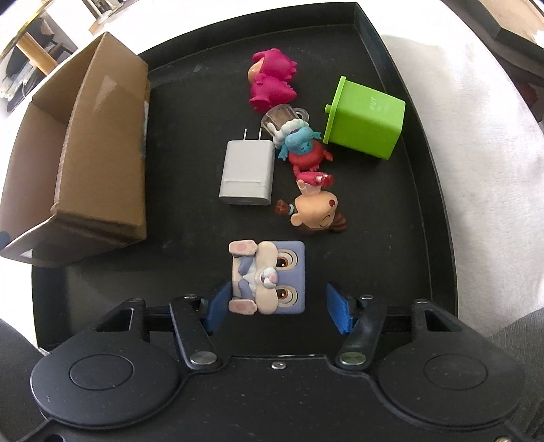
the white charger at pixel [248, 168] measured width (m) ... 0.04
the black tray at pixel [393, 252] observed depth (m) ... 0.16
